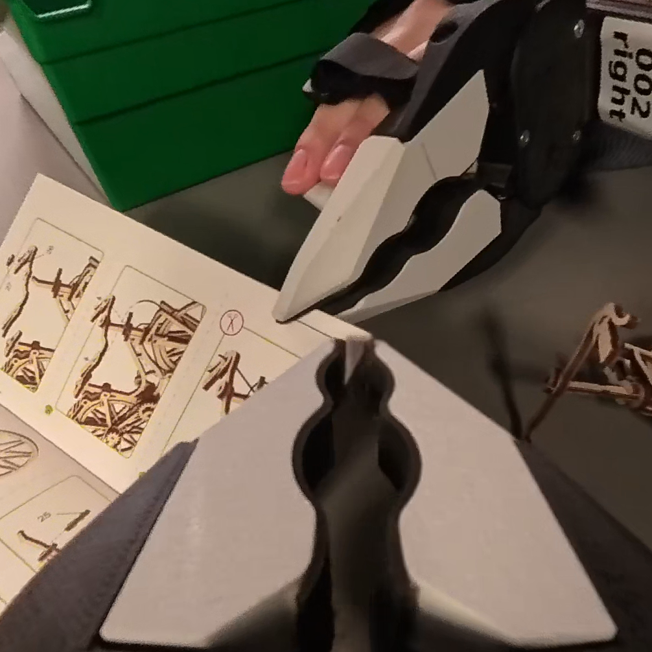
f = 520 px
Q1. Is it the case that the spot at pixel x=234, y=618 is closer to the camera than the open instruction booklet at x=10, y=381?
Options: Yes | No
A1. Yes

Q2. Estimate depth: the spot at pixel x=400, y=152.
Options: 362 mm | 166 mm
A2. 166 mm

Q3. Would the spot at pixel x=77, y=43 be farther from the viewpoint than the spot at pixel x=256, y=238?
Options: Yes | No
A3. No

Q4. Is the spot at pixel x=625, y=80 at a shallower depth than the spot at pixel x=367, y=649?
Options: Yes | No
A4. No

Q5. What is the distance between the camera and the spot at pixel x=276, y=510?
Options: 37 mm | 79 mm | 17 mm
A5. 79 mm

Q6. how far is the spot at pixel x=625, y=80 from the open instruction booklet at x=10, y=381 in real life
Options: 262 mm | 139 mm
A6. 262 mm

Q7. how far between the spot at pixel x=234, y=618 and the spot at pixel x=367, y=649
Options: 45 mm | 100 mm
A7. 100 mm

